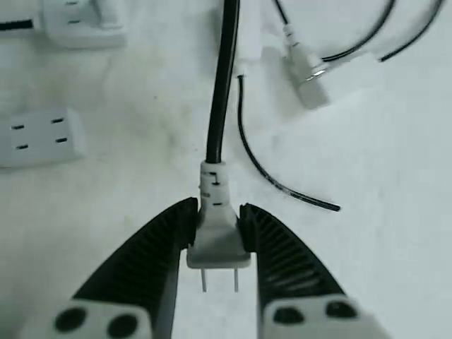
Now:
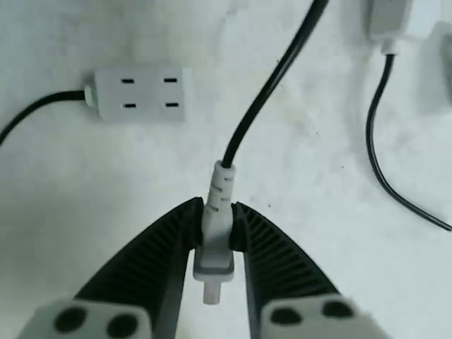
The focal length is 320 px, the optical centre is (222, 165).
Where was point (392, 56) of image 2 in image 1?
[241, 77]
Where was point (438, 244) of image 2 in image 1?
[335, 227]
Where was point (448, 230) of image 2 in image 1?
[337, 210]
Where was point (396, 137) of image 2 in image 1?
[268, 141]
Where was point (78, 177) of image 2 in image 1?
out of view
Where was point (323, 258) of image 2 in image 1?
hidden
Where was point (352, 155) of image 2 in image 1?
[236, 162]
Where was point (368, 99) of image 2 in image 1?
[236, 115]
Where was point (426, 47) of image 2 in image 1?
[270, 68]
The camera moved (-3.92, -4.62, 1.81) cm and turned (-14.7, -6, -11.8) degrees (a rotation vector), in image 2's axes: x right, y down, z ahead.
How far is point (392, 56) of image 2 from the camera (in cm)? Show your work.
In image 1: (241, 77)
Lens distortion: small
With the camera's turn undone = (241, 77) rotated by (14.7, 6, 11.8) degrees = (308, -11)
Shift in x = 308 - 392 = -84 px
Pixels from centre = 308 - 222 = 86 px
Depth = (focal length · move right - pixels from centre · move ahead) / shift = (320 · (-3.92) - 86 · 1.81) / (-84) = (-1254.4 - 155.66) / (-84) = -1410.06 / (-84) = 16.8 cm
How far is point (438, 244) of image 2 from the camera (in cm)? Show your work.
In image 1: (335, 227)
Lens distortion: small
With the camera's turn undone = (335, 227) rotated by (14.7, 6, 11.8) degrees = (364, 171)
Shift in x = 364 - 438 = -74 px
Pixels from centre = 364 - 222 = 142 px
Depth = (focal length · move right - pixels from centre · move ahead) / shift = (320 · (-3.92) - 142 · 1.81) / (-74) = (-1254.4 - 257.02) / (-74) = -1511.42 / (-74) = 20.4 cm
